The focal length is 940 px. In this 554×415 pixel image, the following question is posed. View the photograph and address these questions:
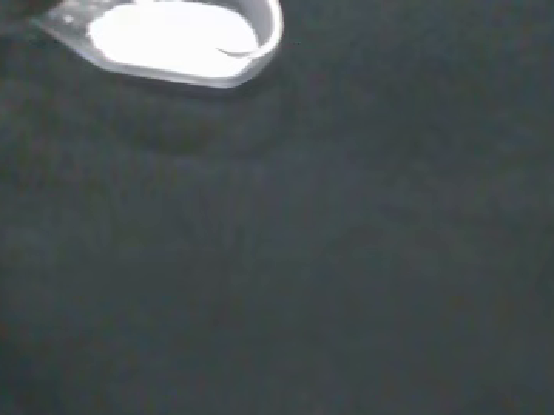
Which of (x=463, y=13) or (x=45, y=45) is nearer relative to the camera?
(x=45, y=45)

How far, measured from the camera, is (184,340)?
23.0cm

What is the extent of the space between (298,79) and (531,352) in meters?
0.100

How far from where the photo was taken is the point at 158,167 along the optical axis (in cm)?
25.3

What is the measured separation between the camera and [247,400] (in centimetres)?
22.5

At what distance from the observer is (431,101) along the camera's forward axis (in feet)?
0.909

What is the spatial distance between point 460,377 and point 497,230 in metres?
0.046

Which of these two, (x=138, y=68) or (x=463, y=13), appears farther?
(x=463, y=13)

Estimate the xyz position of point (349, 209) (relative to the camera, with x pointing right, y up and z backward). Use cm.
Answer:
(2.0, 0.0, -25.5)

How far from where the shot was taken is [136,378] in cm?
22.3

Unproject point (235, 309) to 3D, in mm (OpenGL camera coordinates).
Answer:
(-11, -26, -236)

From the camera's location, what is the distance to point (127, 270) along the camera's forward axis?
0.237 m

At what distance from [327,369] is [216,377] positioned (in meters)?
0.028

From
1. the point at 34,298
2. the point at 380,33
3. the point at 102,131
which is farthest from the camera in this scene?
the point at 380,33

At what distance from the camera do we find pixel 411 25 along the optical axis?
0.950ft

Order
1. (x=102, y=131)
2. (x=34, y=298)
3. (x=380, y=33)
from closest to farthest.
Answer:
(x=34, y=298)
(x=102, y=131)
(x=380, y=33)

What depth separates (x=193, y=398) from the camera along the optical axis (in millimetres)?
223

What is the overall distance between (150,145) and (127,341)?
0.057m

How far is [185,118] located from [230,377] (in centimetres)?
7.6

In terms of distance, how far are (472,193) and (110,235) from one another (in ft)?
0.329

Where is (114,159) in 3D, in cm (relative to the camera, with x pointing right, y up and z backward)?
(-4.3, 1.3, -25.2)

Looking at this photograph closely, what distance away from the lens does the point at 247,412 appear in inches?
8.79

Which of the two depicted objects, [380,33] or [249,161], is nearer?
[249,161]
